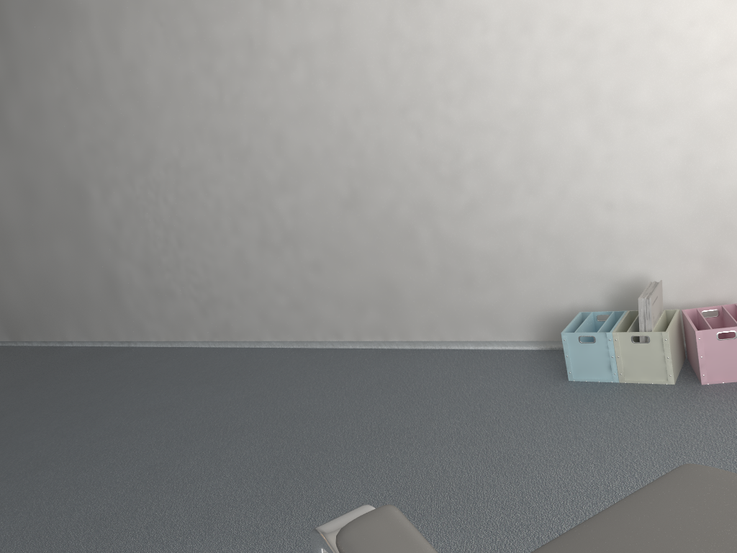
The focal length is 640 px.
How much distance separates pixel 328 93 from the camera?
3.08m

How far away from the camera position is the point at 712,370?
84.4 inches

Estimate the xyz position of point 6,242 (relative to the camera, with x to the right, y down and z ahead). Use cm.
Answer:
(-297, -28, 523)

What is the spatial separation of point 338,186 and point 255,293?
938mm

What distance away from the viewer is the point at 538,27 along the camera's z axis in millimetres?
2457

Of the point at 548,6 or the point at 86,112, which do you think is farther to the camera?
the point at 86,112

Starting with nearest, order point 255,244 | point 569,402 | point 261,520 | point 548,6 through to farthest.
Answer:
point 261,520, point 569,402, point 548,6, point 255,244

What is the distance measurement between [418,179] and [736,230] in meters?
1.30

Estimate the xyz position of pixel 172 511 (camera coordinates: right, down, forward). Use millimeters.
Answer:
(-643, 770, 2092)

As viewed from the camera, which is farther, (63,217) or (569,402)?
(63,217)

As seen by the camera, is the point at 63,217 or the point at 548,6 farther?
the point at 63,217

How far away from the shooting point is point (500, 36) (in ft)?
8.35

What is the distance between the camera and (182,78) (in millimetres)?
3590

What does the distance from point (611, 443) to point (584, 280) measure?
2.87ft

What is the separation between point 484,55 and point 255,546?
201 centimetres

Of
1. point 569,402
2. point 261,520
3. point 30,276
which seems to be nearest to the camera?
point 261,520

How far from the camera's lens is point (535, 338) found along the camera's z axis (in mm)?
2830

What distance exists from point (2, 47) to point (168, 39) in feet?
5.71

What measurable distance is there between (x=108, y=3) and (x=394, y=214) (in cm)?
222

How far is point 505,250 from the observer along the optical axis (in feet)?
9.16

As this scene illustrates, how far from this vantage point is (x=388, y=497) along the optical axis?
189 centimetres

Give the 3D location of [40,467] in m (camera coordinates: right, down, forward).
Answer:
(-1.39, 0.81, 2.71)

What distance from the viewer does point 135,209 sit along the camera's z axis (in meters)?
4.16
